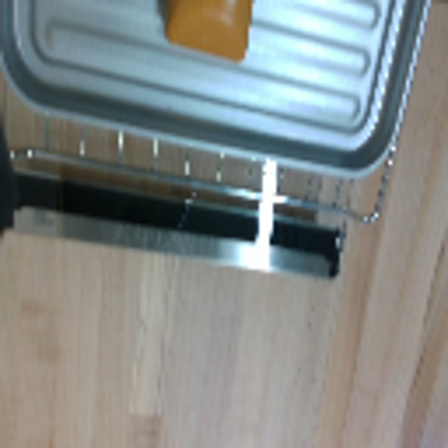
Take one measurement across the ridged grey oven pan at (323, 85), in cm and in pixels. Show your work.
Physical span: about 28.3 cm
Opposite edges: (19, 87), (407, 87)
Span in pixels = 407 - 19 = 388 px
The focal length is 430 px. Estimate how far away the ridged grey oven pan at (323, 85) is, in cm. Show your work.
Distance = focal length * physical span / span in pixels = 430 * 28.3 / 388 = 31.4 cm
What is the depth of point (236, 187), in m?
0.39
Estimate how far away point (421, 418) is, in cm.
48.3
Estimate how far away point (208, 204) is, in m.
0.39
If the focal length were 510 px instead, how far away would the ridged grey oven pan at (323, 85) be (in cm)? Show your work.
Distance = focal length * physical span / span in pixels = 510 * 28.3 / 388 = 37.2 cm
